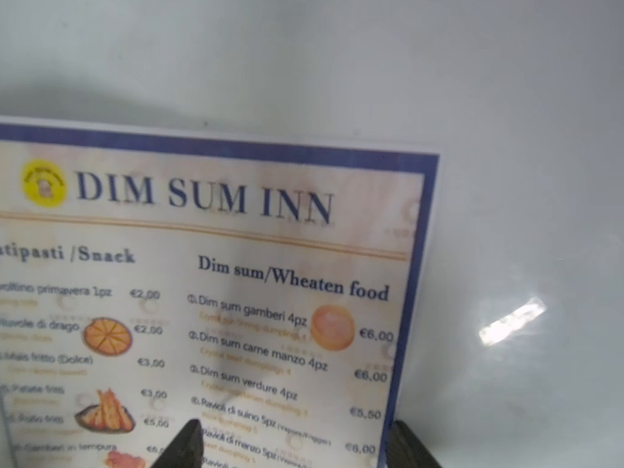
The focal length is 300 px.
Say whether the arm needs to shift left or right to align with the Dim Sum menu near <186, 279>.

Left, judging by the image.

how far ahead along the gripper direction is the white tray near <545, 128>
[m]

0.009 m along the approach axis.

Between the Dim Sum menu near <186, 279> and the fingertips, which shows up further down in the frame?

In the frame, the fingertips appear further down.

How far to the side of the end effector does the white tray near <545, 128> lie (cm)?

I'd say 5.2 cm to the right.

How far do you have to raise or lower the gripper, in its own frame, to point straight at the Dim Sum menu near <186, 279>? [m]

Go 0.040 m up.

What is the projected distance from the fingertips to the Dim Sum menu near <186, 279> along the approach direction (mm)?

It's 21 mm.

